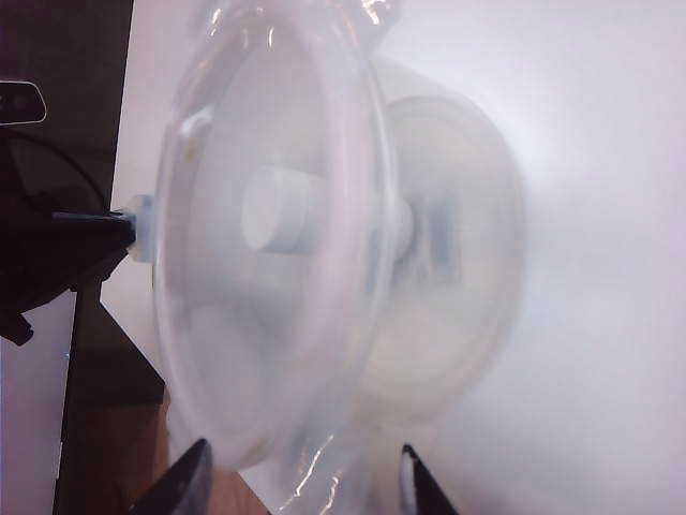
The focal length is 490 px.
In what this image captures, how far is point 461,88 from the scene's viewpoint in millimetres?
204

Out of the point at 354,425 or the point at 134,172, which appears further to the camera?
the point at 134,172

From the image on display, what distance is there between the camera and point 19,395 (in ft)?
4.118

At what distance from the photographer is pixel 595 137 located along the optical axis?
0.512ft

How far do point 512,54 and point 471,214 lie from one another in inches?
2.42

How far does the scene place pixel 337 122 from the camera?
13.1cm

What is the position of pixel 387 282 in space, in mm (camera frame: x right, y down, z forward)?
(18, 13, 232)

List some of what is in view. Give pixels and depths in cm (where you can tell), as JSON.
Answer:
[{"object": "bottle", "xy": [344, 219], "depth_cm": 12.8}, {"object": "tub", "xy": [450, 259], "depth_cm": 20.1}, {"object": "lid", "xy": [268, 247]}]

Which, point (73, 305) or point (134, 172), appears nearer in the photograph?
point (134, 172)

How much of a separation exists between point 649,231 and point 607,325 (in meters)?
0.030

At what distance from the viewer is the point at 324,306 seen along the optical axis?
0.133m

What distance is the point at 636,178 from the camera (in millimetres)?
145

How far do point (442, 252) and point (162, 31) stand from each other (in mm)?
590

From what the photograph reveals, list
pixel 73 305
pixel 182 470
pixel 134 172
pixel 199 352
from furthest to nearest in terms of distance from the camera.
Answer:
pixel 73 305
pixel 134 172
pixel 199 352
pixel 182 470

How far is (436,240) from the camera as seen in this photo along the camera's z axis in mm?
209

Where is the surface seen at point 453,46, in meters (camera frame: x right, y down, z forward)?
(0.045, -0.090, 0.211)

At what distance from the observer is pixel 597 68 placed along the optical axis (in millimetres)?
157

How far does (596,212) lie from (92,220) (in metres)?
0.235
